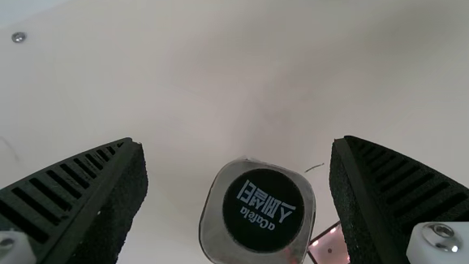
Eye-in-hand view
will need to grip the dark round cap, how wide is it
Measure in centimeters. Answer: 3.7
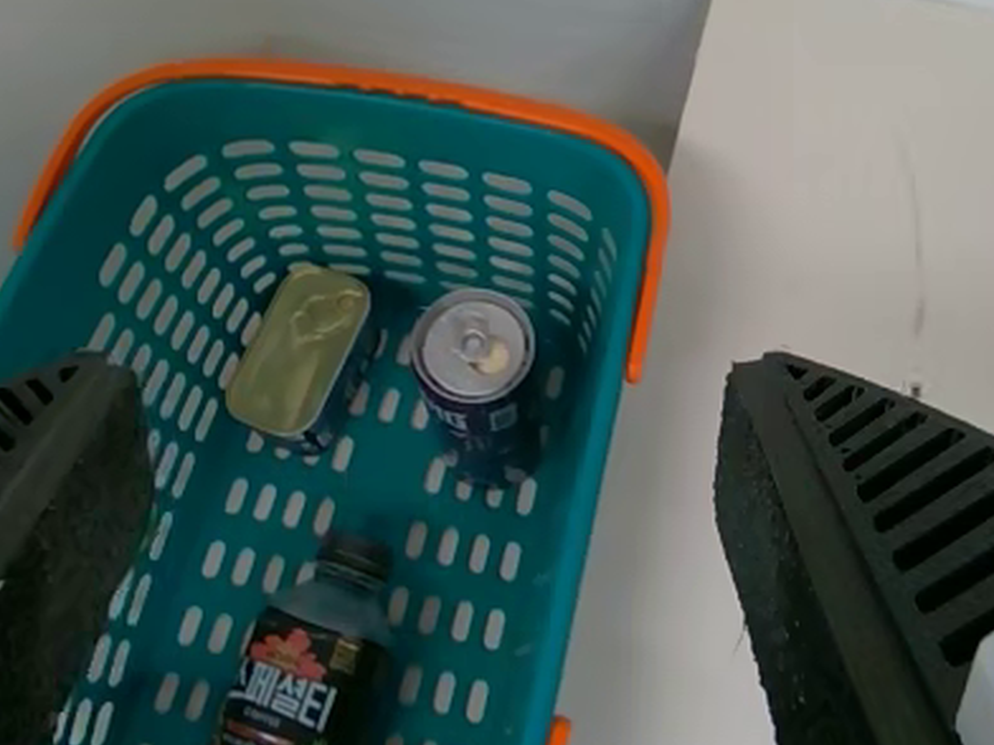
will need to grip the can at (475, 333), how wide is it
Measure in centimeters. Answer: 4.4
